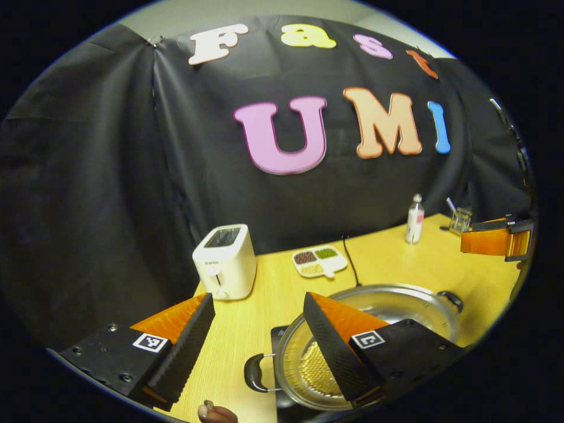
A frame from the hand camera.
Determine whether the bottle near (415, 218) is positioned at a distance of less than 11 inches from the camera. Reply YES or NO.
NO
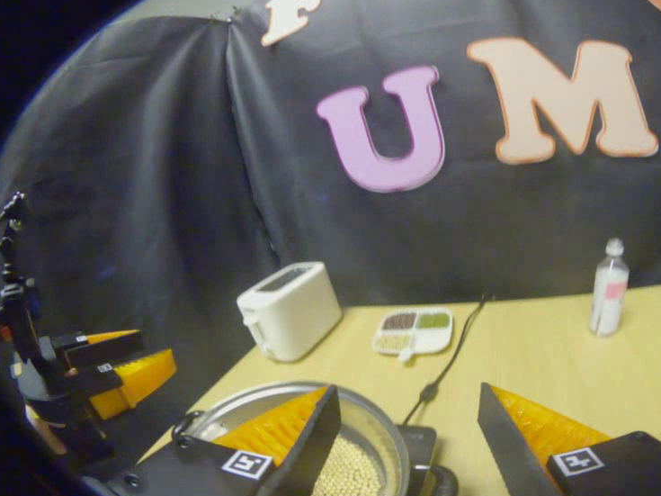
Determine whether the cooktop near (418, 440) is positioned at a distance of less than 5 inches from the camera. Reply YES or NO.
NO
